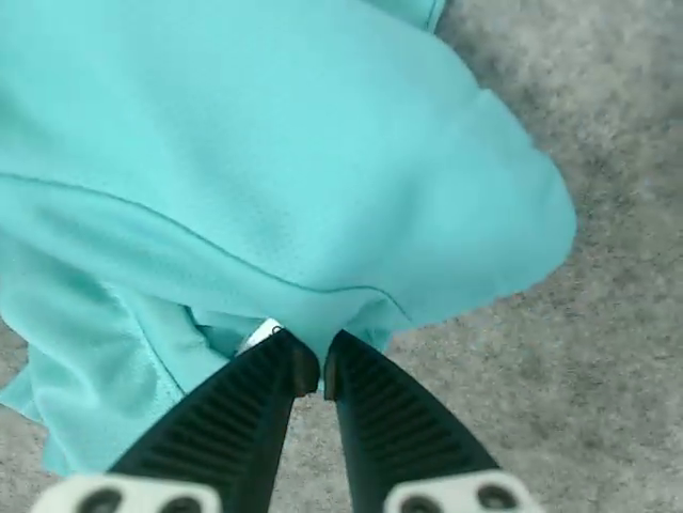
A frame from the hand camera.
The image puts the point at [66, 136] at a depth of 118 millimeters.
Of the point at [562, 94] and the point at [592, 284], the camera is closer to the point at [562, 94].
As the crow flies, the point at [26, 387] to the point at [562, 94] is 204 millimeters.
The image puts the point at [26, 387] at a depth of 175 millimeters.
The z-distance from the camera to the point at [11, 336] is 174 millimeters.
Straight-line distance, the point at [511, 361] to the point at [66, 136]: 155 millimeters.
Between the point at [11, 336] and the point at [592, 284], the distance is 205 millimeters.
